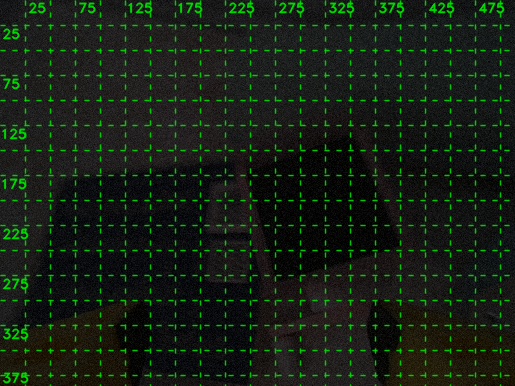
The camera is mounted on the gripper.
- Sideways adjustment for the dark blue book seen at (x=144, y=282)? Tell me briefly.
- Roughly 74 millimeters left.
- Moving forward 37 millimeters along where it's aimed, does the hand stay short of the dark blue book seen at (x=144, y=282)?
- Yes
